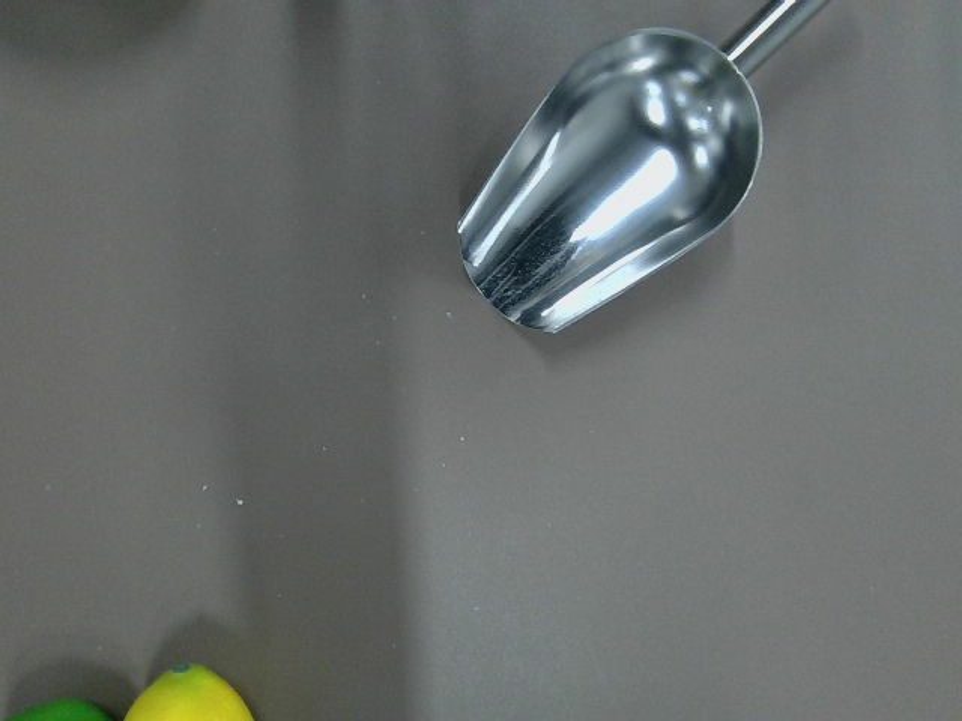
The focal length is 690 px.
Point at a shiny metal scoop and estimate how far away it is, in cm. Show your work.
Location: (633, 161)
Edges: (564, 77), (733, 210)
Size in pixels = sqrt((733 - 564)**2 + (210 - 77)**2) = 215 px
True size ~ 9.7 cm
Distance from the camera = focal length * true size / size in pixels = 690 * 9.7 / 215 = 31.1 cm
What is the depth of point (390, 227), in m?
0.348
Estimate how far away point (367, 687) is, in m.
0.355
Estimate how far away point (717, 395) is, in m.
0.346
